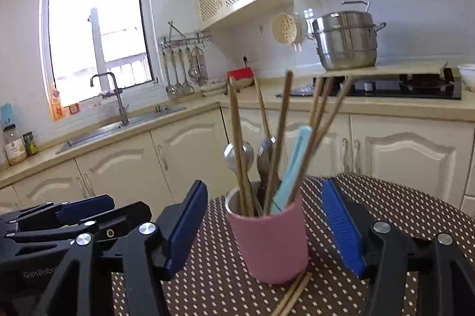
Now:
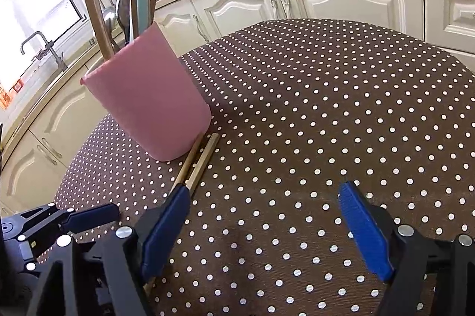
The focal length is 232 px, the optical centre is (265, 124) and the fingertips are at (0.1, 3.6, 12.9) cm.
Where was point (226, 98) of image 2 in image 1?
[322, 246]
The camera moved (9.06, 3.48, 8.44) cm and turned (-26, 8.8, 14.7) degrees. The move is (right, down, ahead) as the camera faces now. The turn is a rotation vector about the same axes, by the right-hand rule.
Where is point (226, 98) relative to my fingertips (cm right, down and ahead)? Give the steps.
Same point in image 1: (322, 246)
Lens distortion: too large to triangulate
Depth by eye ≈ 23.7 cm
Right of the camera = (x - centre x) * depth / focal length = (226 - 265) * 23.7 / 232 = -4.0 cm
Down from the camera = (y - centre y) * depth / focal length = (98 - 124) * 23.7 / 232 = -2.7 cm
Offset = (right, down, depth) - fingertips = (-4.0, -2.7, 23.7) - (0.1, 3.6, 12.9) = (-4.1, -6.3, 10.8) cm
Would closing now pinch that exact spot? no
